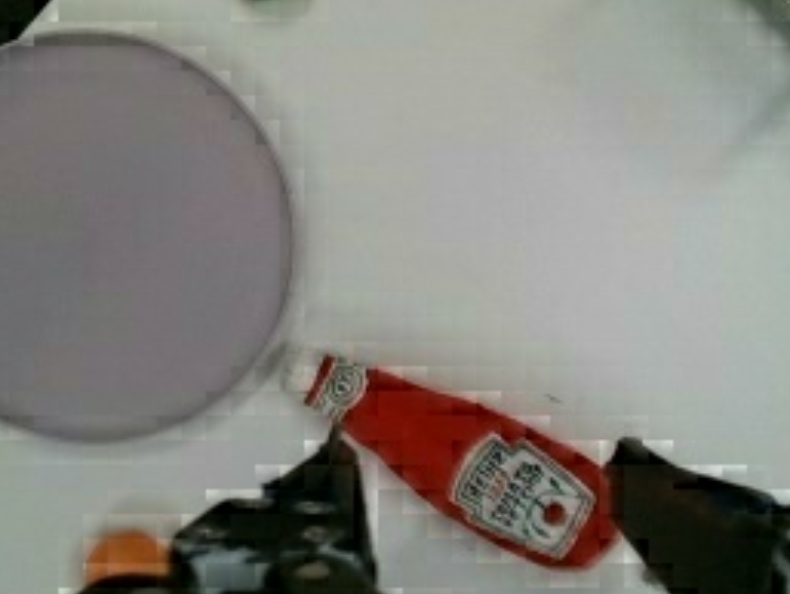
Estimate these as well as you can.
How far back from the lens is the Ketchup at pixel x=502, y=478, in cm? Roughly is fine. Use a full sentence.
In camera coordinates, the Ketchup at pixel x=502, y=478 has a depth of 54 centimetres.
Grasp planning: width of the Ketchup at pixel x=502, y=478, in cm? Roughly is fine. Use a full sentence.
For the Ketchup at pixel x=502, y=478, the width is 6 centimetres.
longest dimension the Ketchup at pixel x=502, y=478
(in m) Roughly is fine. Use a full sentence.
Based on the photo, the length of the Ketchup at pixel x=502, y=478 is estimated at 0.21 metres.
